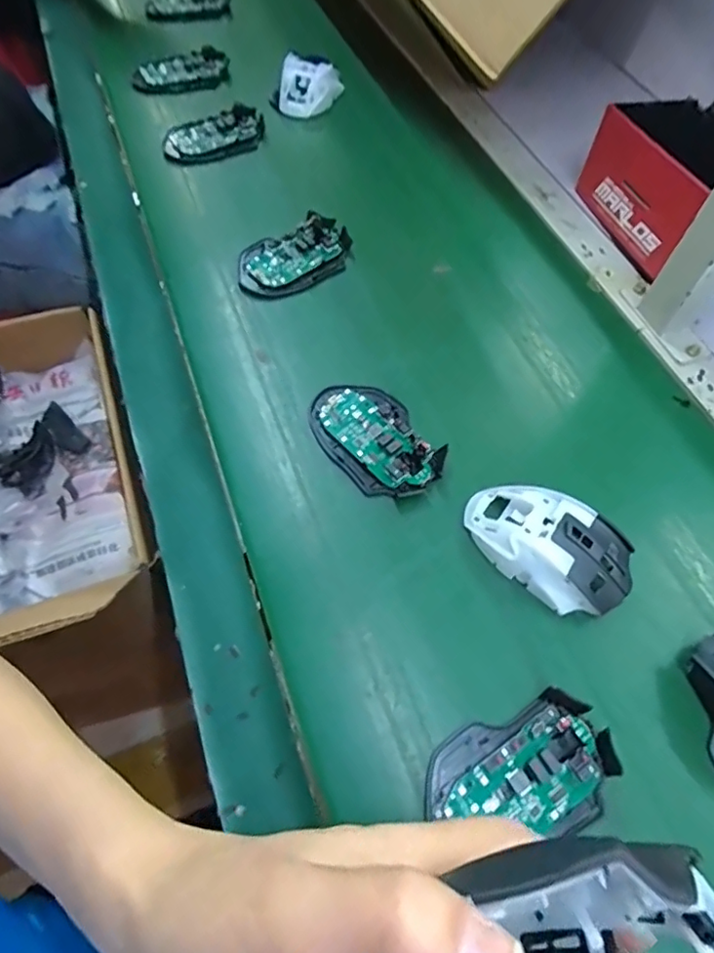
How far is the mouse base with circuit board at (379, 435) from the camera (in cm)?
42.6
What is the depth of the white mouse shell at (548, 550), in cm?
38.2
